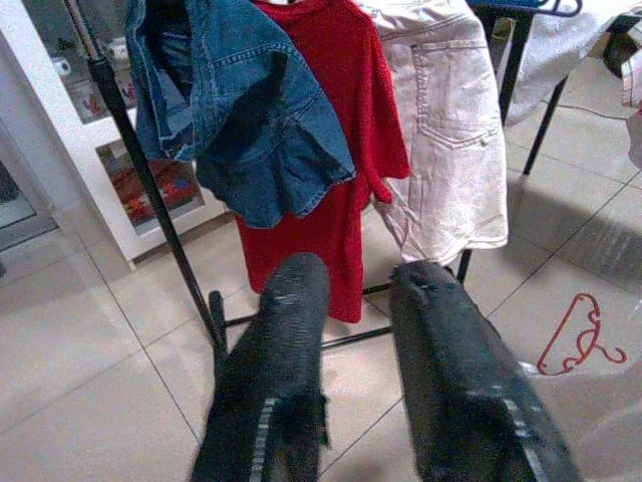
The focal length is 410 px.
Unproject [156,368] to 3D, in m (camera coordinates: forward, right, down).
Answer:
(1.070, -0.438, 0.323)

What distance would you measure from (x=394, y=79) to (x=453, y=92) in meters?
0.097

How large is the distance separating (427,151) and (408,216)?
0.425 ft

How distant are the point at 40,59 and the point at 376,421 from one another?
1077mm

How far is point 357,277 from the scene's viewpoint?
31.96 inches

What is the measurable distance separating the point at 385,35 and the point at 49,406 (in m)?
1.128

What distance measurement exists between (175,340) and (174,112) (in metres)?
0.734

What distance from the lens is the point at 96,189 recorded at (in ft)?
3.580

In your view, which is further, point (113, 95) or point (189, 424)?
point (189, 424)

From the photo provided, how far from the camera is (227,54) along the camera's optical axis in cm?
49.8

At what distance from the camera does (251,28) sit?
488 mm

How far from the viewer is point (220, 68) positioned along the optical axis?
0.503 metres

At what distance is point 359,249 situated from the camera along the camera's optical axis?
75.7 cm

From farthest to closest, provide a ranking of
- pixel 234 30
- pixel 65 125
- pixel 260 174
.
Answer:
pixel 65 125, pixel 260 174, pixel 234 30

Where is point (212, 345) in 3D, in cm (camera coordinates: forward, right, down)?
(111.0, -30.3, 27.5)

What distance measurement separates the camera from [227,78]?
1.665 ft

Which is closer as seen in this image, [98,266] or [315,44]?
[315,44]

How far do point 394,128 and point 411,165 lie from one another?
0.139 meters

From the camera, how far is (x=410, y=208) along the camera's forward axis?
28.89 inches

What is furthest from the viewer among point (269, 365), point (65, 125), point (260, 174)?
point (65, 125)

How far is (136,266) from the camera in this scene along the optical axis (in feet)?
4.476

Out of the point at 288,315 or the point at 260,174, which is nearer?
the point at 288,315

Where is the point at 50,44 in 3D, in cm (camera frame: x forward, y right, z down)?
(92.1, -62.3, -46.0)
